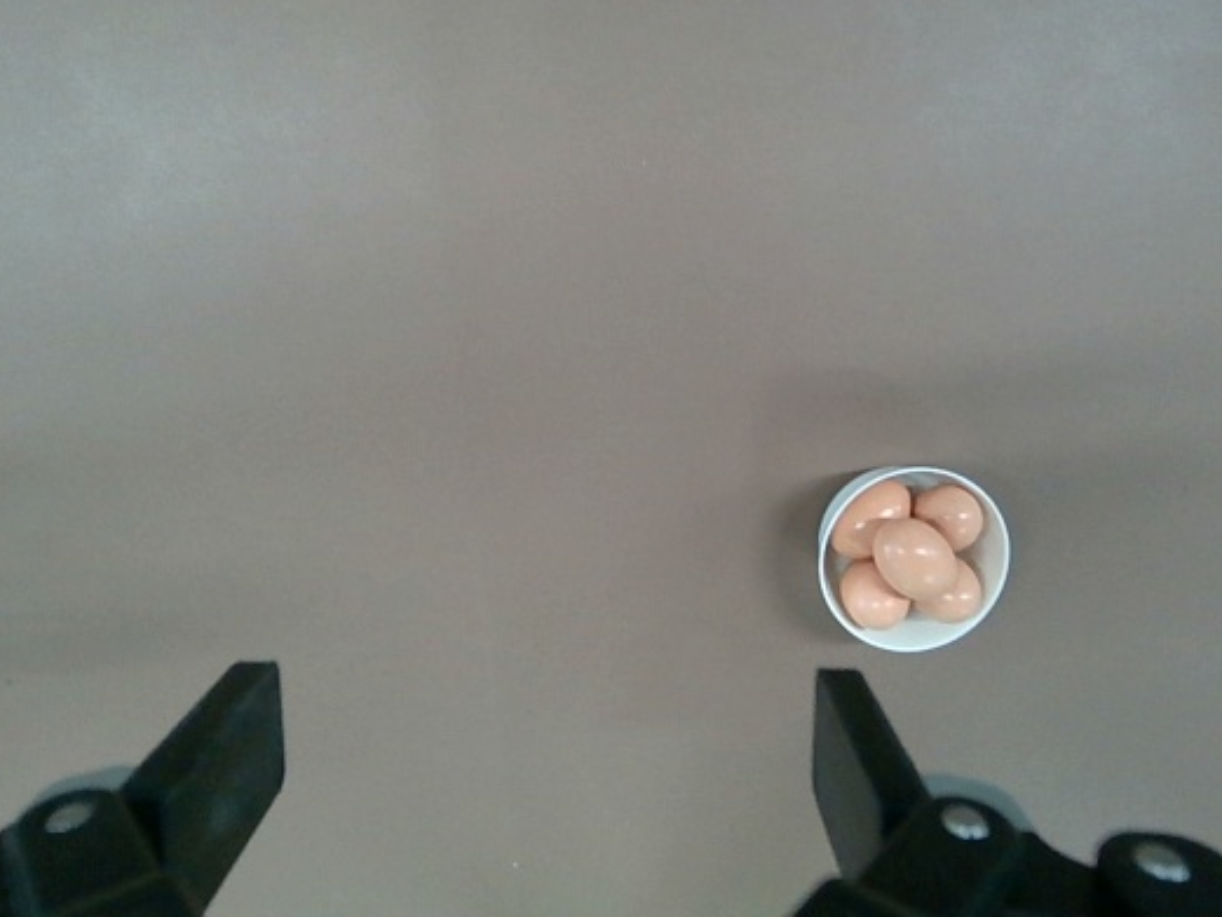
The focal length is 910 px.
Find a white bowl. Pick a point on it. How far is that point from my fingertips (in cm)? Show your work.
Where the fingertips would meet: pixel (556, 688), depth ≈ 16.4 cm
White bowl: pixel (920, 634), depth ≈ 56.4 cm
Forward = object depth − fingertip depth = 56.4 − 16.4 = 40.0 cm
Right of the fingertips ≈ 20.1 cm
Down from the fingertips ≈ 11.3 cm
Straight-line distance = √(forward² + right² + down²) = √(40.0² + 20.1² + 11.3²) = 46.2 cm
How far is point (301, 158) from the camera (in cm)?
54.9
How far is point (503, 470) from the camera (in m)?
0.58
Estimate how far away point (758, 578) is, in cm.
60.0
